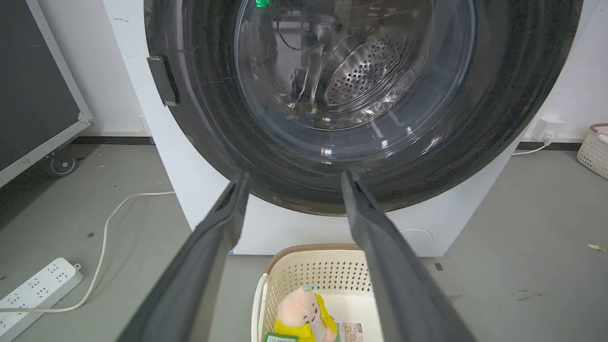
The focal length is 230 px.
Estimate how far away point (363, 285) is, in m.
0.504
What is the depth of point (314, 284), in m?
0.508
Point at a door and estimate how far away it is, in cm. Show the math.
Position in the image: (513, 118)
Edge pixels: (169, 108), (539, 108)
Apparent size = 539 - 169 = 370 px
Real size ≈ 47.0 cm
Depth = focal length * real size / apparent size = 230 * 47.0 / 370 = 29.2 cm
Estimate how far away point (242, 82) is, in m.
0.327
